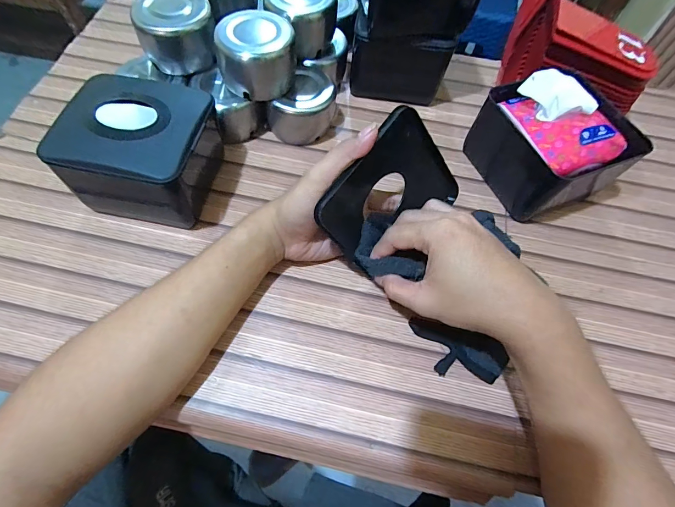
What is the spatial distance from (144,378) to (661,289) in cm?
49.7

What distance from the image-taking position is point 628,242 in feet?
1.326

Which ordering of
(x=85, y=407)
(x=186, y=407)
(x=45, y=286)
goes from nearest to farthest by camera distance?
(x=85, y=407) < (x=186, y=407) < (x=45, y=286)

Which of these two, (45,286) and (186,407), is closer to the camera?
(186,407)

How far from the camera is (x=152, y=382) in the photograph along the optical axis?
245 millimetres

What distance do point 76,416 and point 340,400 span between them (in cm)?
19.4

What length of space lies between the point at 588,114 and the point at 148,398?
0.481m

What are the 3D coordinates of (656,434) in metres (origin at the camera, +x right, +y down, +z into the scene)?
(0.274, 0.156, 0.314)

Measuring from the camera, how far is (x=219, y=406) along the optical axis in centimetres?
28.3

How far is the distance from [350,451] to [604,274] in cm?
31.6

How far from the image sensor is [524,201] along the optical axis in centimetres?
39.3

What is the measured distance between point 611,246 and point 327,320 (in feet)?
1.052

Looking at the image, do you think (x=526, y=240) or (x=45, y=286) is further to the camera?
(x=526, y=240)

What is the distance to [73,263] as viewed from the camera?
12.84 inches

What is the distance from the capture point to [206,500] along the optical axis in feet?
1.242

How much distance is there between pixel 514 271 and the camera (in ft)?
0.839

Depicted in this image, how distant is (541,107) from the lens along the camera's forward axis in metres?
0.378

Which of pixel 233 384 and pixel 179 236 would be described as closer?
pixel 233 384

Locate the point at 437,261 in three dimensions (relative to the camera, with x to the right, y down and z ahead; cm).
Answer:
(7.3, 0.7, 26.5)

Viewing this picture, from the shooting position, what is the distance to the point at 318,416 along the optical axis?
288mm

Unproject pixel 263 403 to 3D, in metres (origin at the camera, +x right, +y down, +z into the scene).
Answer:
(-0.063, 0.128, 0.288)

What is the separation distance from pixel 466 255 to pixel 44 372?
30.4cm

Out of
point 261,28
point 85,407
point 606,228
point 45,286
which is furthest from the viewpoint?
point 606,228
